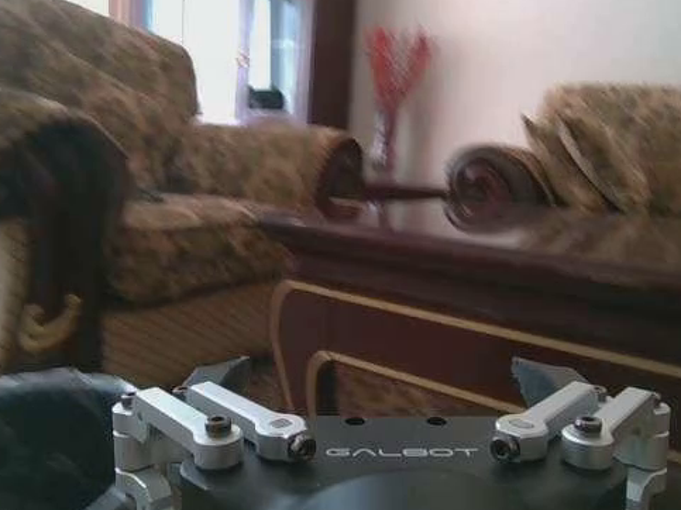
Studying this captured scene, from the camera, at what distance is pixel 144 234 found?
3.592 ft

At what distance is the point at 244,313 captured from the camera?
142.5 cm

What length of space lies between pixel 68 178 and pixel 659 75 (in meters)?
2.363

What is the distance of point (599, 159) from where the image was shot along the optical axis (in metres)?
1.754

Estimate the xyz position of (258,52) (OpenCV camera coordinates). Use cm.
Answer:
(-45.3, -112.3, 303.7)

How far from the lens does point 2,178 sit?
0.853m

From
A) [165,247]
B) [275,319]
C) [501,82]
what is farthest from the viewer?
[501,82]

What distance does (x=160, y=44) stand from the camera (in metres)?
1.807

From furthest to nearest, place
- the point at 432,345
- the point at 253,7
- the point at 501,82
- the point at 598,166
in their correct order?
the point at 253,7 → the point at 501,82 → the point at 598,166 → the point at 432,345

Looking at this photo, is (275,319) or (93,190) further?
(93,190)

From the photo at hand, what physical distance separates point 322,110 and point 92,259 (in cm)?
209.8

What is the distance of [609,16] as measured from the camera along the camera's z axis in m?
2.373

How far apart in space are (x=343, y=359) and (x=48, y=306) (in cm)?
55.1

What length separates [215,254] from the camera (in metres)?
1.229

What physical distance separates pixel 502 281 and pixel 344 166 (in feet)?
3.591

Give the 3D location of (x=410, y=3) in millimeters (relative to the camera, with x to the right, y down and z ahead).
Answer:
(375, -1346, 2894)

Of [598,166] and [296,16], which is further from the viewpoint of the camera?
[296,16]

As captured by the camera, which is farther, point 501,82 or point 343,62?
point 343,62

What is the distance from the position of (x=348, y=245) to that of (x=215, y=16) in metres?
2.922

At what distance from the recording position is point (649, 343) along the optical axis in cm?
56.5

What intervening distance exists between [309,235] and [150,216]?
51.6 cm

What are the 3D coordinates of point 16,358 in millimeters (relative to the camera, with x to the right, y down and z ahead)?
(-557, 178, 959)

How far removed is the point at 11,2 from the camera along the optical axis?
4.723ft
